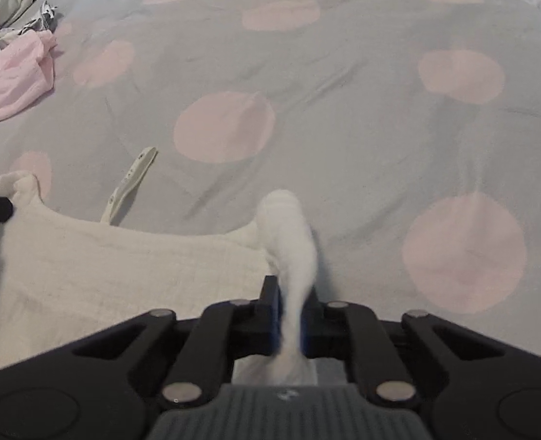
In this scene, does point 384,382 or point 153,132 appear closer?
point 384,382

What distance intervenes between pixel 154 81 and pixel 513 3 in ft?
1.253

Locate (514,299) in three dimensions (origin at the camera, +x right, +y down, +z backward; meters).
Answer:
(0.124, 0.043, -0.154)

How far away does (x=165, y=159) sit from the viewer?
23.5cm

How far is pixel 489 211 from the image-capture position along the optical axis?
179mm

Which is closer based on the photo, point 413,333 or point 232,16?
point 413,333

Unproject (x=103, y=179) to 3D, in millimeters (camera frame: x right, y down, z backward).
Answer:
(-118, -27, -238)

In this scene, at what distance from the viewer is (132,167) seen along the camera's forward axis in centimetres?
23.4

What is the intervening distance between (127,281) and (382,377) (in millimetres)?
169

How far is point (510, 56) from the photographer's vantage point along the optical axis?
0.780 ft

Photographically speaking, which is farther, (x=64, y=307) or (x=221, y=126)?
(x=221, y=126)

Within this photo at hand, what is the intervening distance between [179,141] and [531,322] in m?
0.243

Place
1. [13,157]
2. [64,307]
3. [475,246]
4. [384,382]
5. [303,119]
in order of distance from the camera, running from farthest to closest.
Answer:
[13,157]
[303,119]
[64,307]
[475,246]
[384,382]

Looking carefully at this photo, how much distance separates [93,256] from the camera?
8.19 inches

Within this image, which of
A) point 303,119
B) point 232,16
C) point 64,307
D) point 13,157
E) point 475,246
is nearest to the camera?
point 475,246

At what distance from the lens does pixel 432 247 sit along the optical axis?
0.177m

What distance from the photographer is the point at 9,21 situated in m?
0.504

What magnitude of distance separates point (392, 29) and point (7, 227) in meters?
0.359

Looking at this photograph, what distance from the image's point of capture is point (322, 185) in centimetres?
20.6

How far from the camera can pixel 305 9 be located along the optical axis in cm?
30.6

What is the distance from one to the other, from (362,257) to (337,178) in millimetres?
50

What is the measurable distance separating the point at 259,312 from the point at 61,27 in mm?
524

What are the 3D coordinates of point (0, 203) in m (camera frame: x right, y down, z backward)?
(-0.205, -0.009, -0.221)
